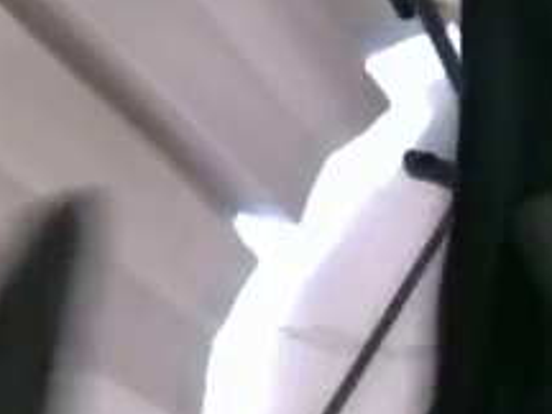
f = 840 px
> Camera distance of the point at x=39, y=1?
Maybe 39.5 inches.
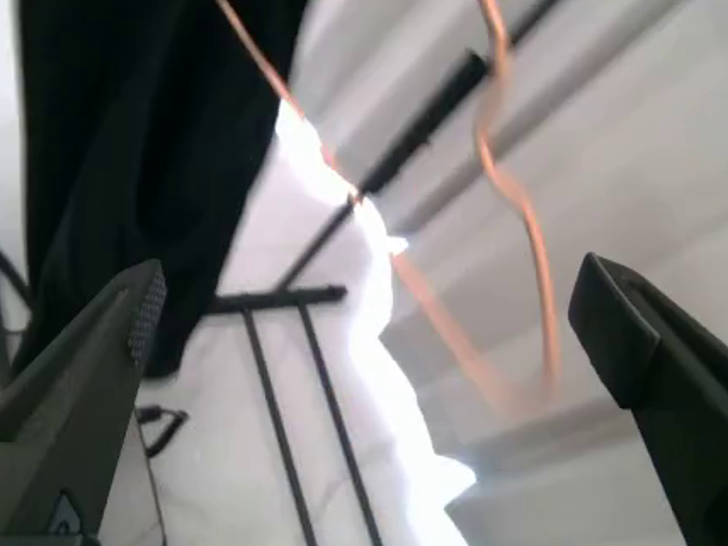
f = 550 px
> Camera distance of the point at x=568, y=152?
Maybe 41.5 inches.
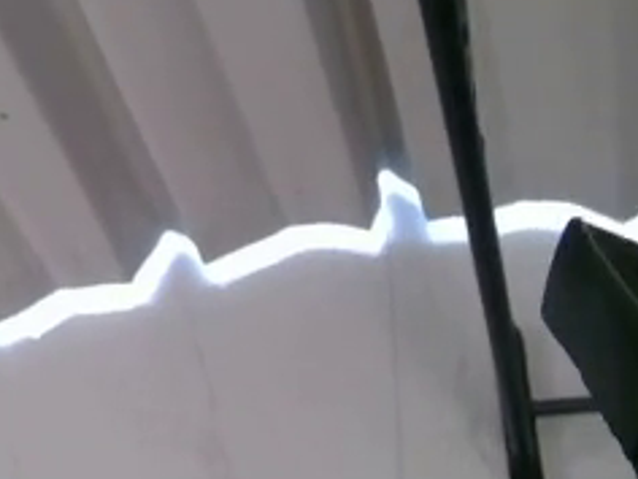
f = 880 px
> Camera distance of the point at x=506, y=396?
Maybe 37.5 inches.
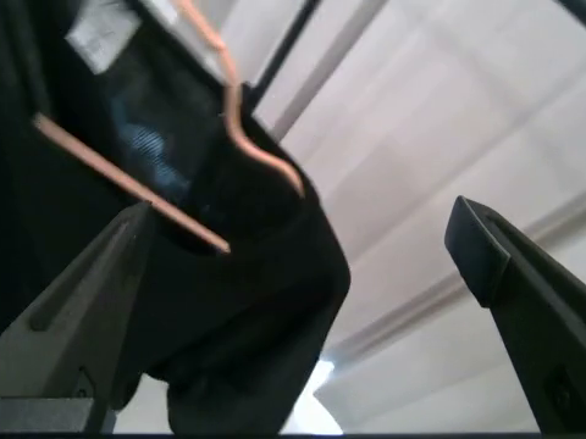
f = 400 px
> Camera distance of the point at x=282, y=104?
Maybe 44.5 inches.
